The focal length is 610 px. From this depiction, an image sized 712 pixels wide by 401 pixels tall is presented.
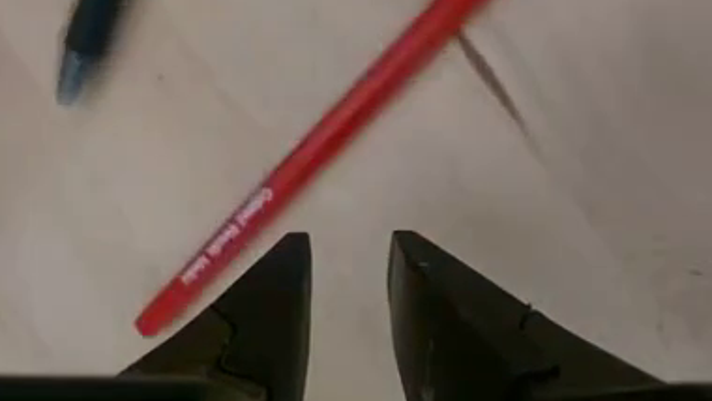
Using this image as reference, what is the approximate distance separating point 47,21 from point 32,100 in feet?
0.080

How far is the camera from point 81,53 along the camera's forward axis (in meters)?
0.159

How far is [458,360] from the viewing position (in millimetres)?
75

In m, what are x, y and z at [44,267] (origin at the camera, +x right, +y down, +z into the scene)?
(-0.097, 0.021, 0.182)

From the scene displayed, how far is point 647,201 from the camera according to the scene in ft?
0.385

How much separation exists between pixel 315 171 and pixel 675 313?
3.03 inches

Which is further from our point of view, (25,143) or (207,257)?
(25,143)

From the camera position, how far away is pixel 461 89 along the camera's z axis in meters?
0.127

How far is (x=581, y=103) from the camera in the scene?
4.68 inches

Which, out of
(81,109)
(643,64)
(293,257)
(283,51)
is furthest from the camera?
(81,109)

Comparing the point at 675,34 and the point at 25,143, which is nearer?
the point at 675,34

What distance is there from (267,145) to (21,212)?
0.093 m

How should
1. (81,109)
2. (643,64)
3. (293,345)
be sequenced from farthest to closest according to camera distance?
(81,109)
(643,64)
(293,345)

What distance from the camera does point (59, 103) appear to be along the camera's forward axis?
171 mm

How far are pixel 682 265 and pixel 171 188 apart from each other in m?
0.118

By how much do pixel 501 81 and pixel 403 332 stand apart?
0.185ft

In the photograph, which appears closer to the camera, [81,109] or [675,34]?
[675,34]

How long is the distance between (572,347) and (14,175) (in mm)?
174

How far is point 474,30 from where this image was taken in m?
0.124

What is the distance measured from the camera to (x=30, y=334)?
18.8 centimetres

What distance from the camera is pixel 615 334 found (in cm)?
12.3

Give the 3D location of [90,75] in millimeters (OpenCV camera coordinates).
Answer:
(-76, -36, 165)

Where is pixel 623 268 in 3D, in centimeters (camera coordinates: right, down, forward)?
(5.0, 1.3, 12.1)
